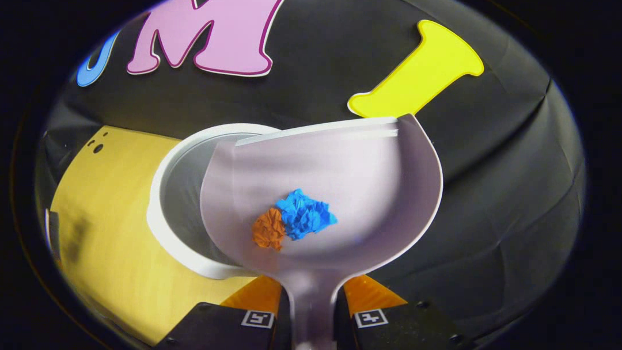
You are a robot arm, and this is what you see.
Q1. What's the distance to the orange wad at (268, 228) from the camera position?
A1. 15.9 cm

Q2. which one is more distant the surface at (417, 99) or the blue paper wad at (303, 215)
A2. The surface at (417, 99)

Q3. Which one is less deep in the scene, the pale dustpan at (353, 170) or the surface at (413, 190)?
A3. The surface at (413, 190)

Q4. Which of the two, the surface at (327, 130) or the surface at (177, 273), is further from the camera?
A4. The surface at (177, 273)

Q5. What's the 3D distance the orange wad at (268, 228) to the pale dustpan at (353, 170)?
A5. 10.0 cm

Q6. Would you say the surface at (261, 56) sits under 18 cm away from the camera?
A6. No

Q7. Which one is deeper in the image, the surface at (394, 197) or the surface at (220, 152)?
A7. The surface at (220, 152)

